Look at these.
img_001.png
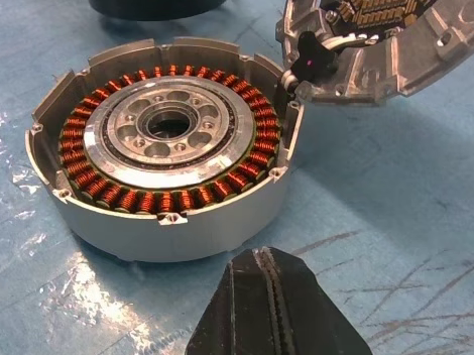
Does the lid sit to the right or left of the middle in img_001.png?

right

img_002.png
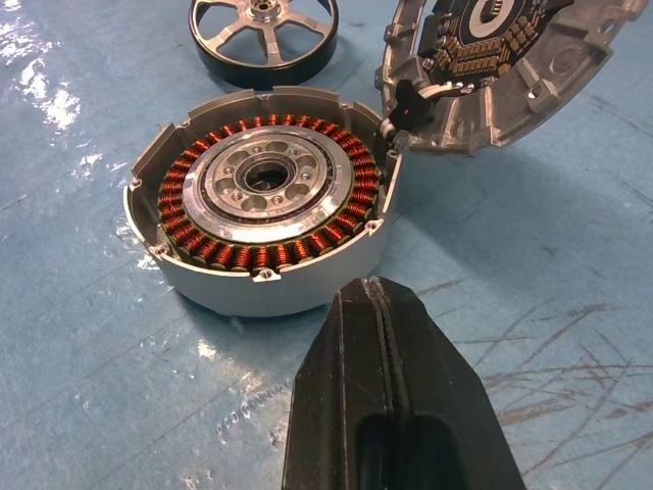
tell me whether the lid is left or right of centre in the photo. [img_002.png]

right

